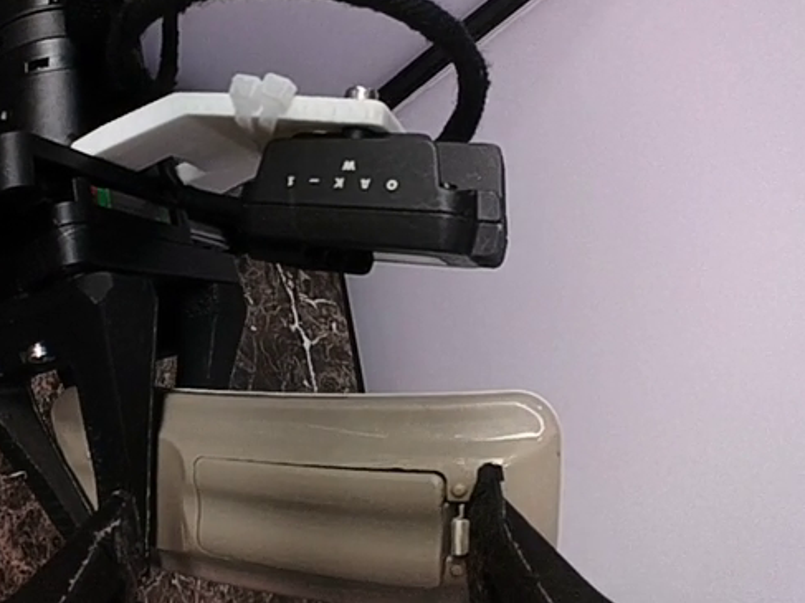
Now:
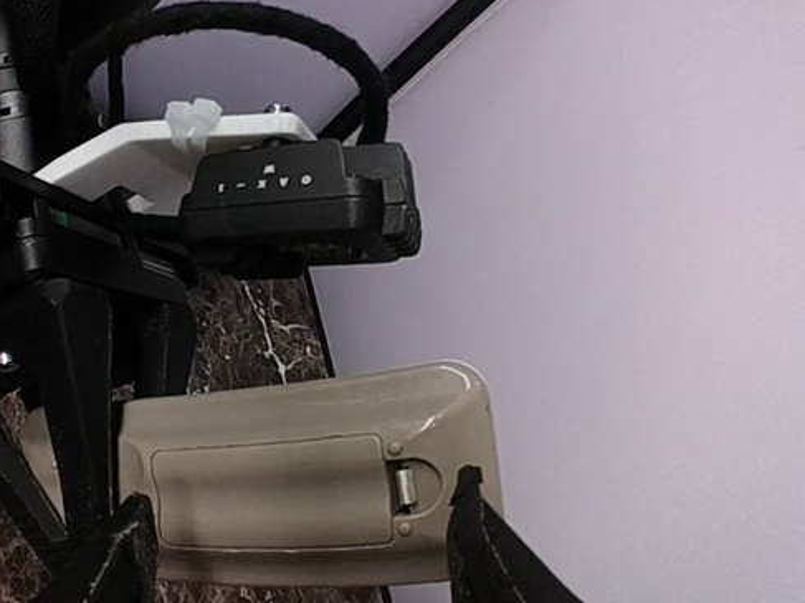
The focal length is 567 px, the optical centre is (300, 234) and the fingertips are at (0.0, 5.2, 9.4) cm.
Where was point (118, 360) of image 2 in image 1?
[161, 348]
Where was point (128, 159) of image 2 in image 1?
[182, 132]
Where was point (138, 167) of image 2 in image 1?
[192, 140]
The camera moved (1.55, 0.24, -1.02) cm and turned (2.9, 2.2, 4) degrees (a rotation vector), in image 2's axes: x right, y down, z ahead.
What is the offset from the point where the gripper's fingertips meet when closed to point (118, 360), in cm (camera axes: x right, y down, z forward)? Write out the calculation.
Match in image 1: (161, 348)
Lens distortion: too large to triangulate
Depth by eye ≈ 16.6 cm
Right of the camera ≈ -5.6 cm
Down from the camera ≈ 3.9 cm
Offset = (right, down, depth) − fingertips = (-5.6, 3.9, 16.6) − (0.0, 5.2, 9.4) = (-5.6, -1.3, 7.2) cm
Between the fingers? no
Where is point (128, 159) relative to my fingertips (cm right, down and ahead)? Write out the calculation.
Match in image 1: (182, 132)
Lens distortion: too large to triangulate
Depth by eye ≈ 14.0 cm
Right of the camera ≈ -4.4 cm
Down from the camera ≈ -1.9 cm
Offset = (right, down, depth) − fingertips = (-4.4, -1.9, 14.0) − (0.0, 5.2, 9.4) = (-4.4, -7.1, 4.6) cm
Between the fingers? no
